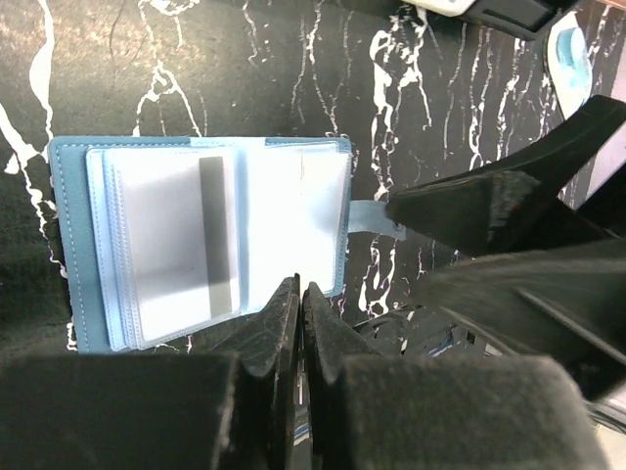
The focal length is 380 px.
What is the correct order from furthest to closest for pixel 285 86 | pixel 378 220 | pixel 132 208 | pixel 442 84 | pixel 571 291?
pixel 442 84
pixel 378 220
pixel 285 86
pixel 132 208
pixel 571 291

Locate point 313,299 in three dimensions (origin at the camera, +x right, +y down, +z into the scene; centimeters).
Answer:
(0.2, 1.9, 11.7)

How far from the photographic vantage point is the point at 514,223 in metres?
0.202

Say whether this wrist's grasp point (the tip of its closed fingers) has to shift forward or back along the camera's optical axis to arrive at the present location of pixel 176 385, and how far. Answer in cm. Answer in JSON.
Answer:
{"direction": "back", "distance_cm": 11.7}

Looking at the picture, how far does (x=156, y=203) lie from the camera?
0.173m

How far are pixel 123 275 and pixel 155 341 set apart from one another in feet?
0.128

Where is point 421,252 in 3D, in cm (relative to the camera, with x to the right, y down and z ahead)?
(10.3, 1.3, 34.3)

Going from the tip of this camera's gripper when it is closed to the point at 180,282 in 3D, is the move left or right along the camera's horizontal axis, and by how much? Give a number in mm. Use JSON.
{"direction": "left", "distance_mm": 60}

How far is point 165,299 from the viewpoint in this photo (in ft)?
0.609

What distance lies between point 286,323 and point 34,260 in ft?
0.408

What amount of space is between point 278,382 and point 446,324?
15.67 inches

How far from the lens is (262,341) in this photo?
84mm

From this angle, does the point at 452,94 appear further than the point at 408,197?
Yes

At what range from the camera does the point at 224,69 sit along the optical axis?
18.9cm

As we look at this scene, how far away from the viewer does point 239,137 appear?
0.665 ft

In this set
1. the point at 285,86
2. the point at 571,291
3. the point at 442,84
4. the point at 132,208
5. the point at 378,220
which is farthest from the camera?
the point at 442,84

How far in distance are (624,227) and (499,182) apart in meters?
0.055

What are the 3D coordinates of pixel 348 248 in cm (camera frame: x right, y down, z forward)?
(3.1, 0.8, 27.9)

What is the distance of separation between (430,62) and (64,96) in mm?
246

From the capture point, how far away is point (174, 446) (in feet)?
0.096

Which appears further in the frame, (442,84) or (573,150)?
(442,84)

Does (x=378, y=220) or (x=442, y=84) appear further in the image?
(x=442, y=84)

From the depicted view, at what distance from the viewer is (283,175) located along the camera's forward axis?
214mm

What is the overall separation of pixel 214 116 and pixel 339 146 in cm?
8.6

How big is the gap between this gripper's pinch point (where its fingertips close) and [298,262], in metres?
0.085

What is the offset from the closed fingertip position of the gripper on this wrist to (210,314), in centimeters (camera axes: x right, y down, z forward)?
(-4.9, 2.2, 5.5)

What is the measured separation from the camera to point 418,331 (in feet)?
1.248
